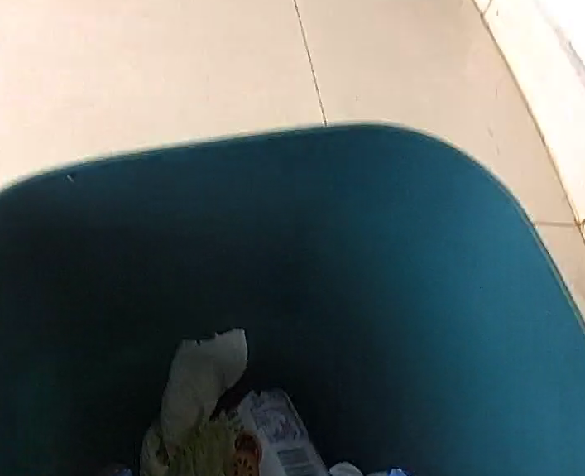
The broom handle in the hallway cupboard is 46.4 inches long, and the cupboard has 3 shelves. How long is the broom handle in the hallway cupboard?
The broom handle is 46.4 inches long.
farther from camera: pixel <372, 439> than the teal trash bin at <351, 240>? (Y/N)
Y
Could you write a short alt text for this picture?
A view down into a blue-green bin with some rubbish at the bottom, standing on a pale tiled floor.
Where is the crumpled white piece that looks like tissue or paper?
Inside the bin
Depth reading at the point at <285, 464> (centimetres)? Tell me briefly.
Approximately 36.0 centimetres.
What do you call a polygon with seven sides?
A heptagon
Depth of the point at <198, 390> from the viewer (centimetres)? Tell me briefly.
It's roughly 36.3 centimetres from the lens.
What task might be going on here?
Someone or something seems to be throwing an item away or checking the rubbish.
